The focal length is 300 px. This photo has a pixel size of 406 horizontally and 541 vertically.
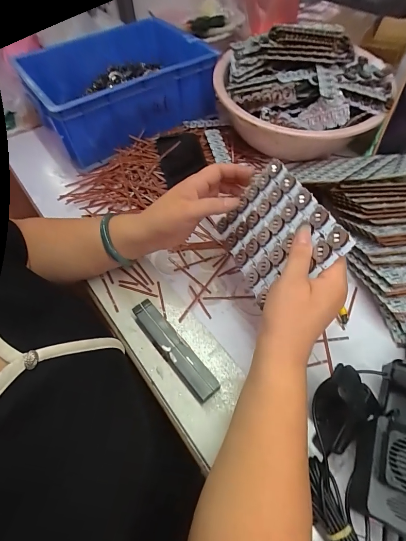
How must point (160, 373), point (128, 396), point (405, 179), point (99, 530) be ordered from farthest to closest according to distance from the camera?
1. point (405, 179)
2. point (160, 373)
3. point (128, 396)
4. point (99, 530)

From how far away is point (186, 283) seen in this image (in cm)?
43.7

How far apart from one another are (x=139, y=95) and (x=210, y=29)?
0.434 m

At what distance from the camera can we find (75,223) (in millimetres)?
405

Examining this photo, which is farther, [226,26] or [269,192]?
[226,26]

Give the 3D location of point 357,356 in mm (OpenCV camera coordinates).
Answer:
(191, 106, 371)

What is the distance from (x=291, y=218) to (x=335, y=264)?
0.226 feet

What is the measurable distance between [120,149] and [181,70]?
0.612 feet

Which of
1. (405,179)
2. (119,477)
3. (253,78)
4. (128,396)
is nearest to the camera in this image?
(119,477)

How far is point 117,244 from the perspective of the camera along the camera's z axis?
38.1 cm

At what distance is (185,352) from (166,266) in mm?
149

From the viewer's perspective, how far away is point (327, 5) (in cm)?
114.6

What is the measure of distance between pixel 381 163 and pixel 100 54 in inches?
26.64

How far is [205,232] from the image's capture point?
1.598 ft

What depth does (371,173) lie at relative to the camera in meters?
0.430

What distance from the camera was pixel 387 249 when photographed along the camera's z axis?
387 mm

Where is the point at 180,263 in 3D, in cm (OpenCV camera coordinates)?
(-3.5, -1.1, 45.7)

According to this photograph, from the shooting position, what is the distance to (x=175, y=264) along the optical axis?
45.4 centimetres

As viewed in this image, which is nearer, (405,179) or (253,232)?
(253,232)

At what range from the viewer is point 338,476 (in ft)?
0.977

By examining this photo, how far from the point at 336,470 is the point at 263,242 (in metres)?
0.242

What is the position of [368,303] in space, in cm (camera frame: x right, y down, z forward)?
(22.6, 4.6, 41.0)

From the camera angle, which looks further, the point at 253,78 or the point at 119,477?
the point at 253,78
